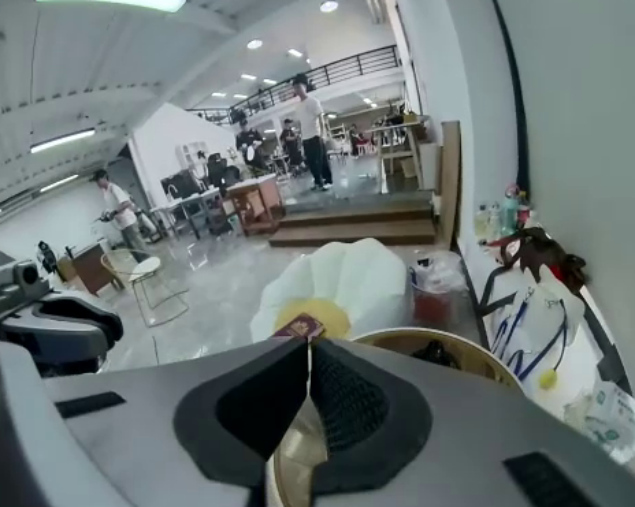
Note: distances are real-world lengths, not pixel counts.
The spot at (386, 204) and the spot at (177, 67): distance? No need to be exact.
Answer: ~359 cm.
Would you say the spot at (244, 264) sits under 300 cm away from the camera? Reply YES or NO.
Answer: YES.
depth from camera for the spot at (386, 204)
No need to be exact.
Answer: ~212 cm.
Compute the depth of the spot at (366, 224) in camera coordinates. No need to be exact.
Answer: ~210 cm.
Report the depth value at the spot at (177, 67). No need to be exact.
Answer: ~204 cm.
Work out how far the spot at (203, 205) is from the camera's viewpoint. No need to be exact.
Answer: ~333 cm.
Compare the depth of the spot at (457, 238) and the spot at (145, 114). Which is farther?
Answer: The spot at (145, 114).
